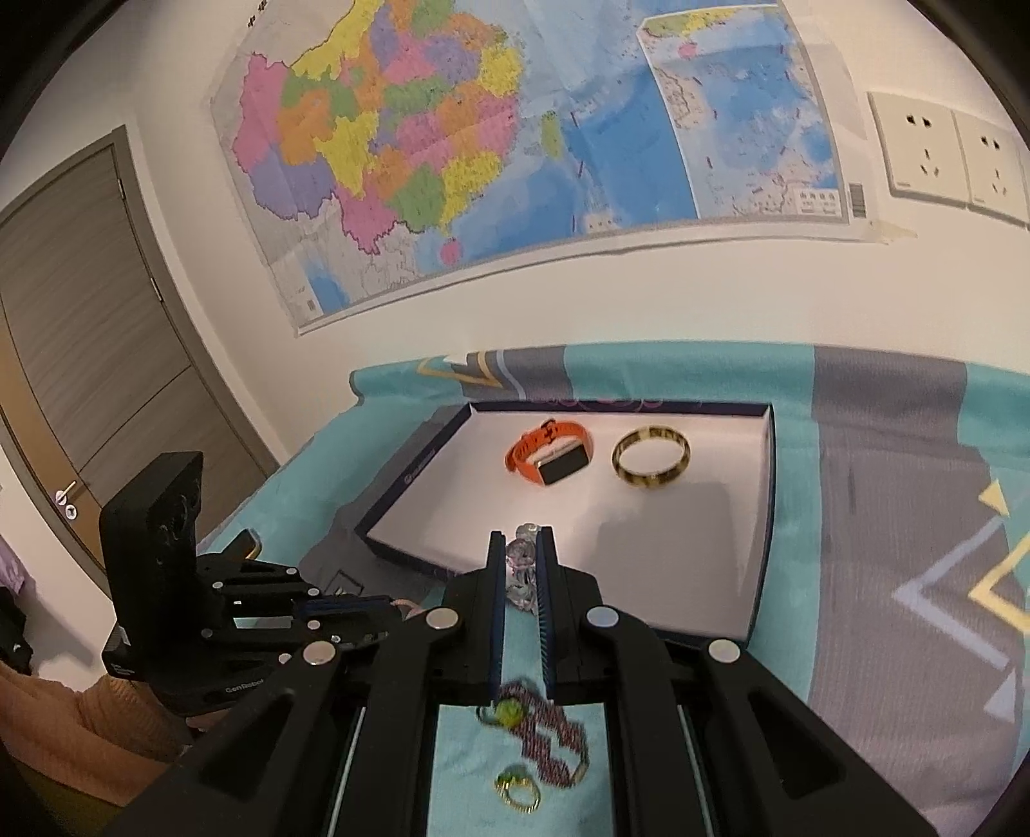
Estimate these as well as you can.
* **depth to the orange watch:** 30.9 cm.
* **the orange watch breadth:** 7.1 cm.
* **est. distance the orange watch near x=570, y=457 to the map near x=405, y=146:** 38.9 cm.
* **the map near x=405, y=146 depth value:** 34.1 cm.
